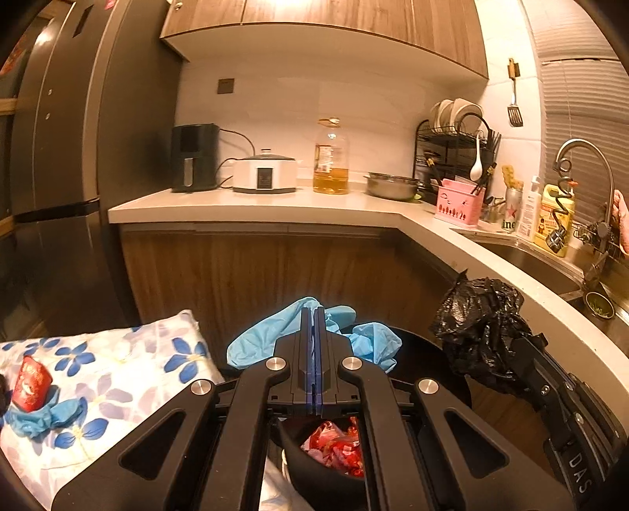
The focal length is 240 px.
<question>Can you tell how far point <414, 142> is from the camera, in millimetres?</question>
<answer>1164 millimetres</answer>
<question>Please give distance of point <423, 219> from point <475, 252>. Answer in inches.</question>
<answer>11.0 inches</answer>
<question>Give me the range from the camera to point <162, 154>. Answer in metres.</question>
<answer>0.938 metres</answer>
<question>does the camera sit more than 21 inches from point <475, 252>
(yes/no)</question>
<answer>no</answer>
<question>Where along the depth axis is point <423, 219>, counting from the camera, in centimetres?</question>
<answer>66.3 centimetres</answer>
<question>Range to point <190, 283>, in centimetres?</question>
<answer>75.2 centimetres</answer>
